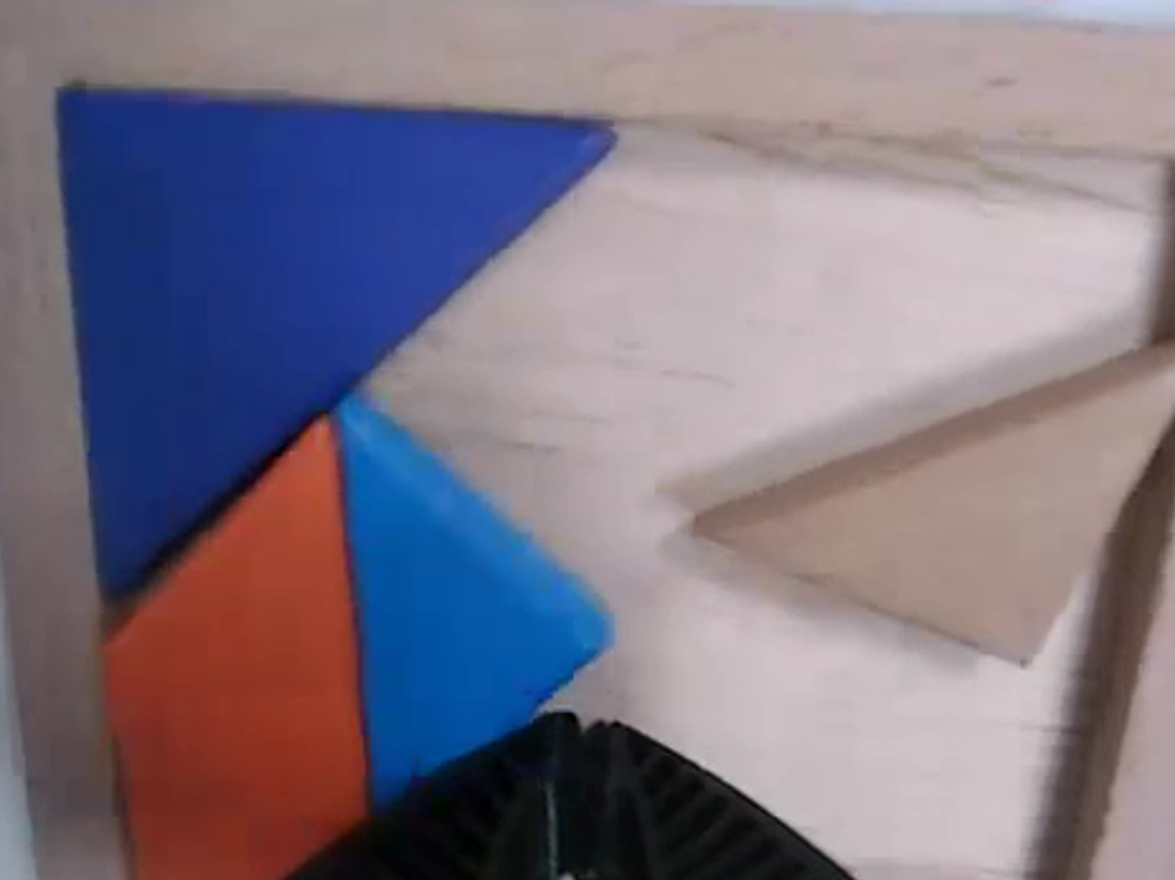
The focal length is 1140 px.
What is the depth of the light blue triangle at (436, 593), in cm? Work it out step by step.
Real size ≈ 2.3 cm
Edges: (355, 601), (578, 581)
Apparent size = √((578 − 355)² + (601 − 581)²) = 224 px
Depth = focal length × real size ÷ apparent size = 1140 × 2.3 ÷ 224 = 11.7 cm
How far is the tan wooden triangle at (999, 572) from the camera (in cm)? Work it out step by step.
Real size ≈ 2.6 cm
Edges: (944, 421), (1031, 656)
Apparent size = √((1031 − 944)² + (656 − 421)²) = 251 px
Depth = focal length × real size ÷ apparent size = 1140 × 2.6 ÷ 251 = 11.8 cm
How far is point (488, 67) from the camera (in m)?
0.103
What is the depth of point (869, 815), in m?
0.131
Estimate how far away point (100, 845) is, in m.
0.129
